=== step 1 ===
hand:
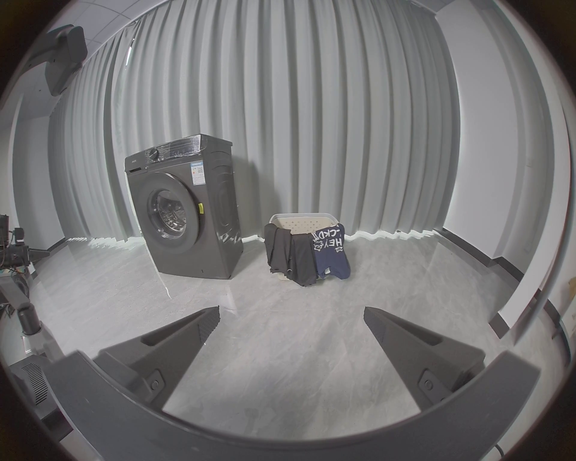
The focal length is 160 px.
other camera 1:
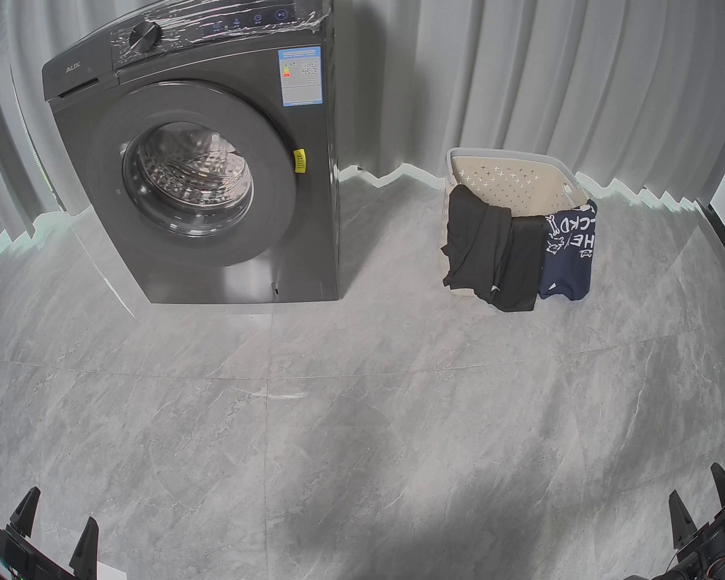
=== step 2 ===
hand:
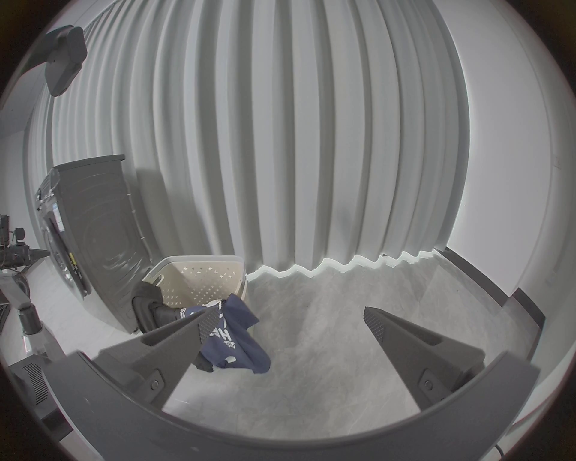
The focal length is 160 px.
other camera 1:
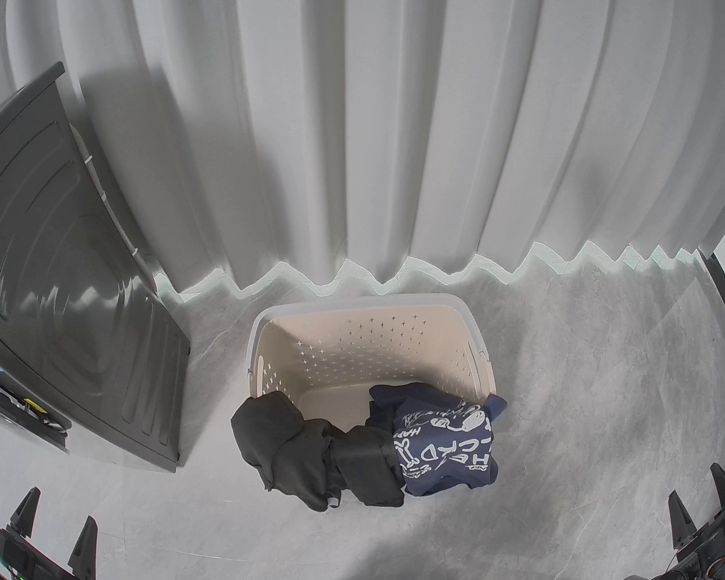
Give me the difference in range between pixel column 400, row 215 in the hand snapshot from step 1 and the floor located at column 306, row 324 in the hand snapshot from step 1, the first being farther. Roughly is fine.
The gap is 69 cm.
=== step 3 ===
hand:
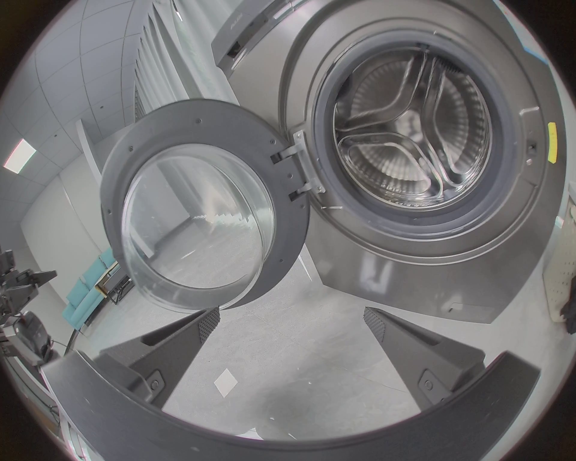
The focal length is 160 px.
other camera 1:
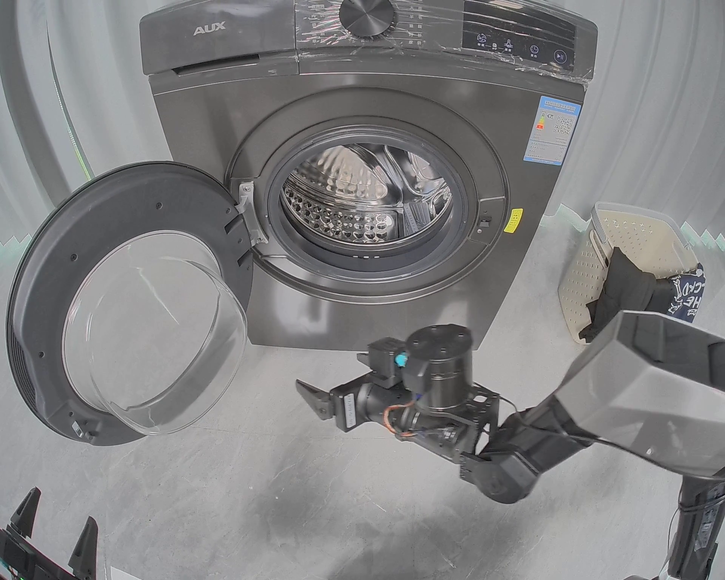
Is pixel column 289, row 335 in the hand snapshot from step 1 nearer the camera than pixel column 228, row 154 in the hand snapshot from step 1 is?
Yes.
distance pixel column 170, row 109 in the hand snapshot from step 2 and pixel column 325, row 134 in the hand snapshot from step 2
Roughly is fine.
Just about 83 cm.
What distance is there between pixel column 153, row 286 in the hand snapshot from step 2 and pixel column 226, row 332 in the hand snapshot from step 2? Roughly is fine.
Roughly 34 cm in a straight line.
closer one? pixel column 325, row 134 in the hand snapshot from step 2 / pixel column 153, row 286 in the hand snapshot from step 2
Pixel column 153, row 286 in the hand snapshot from step 2 is nearer the lens.
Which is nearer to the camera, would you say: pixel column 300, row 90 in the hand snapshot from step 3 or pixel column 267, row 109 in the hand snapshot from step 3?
Pixel column 300, row 90 in the hand snapshot from step 3 is nearer.
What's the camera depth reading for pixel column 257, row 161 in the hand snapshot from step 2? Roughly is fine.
Close to 76 cm.
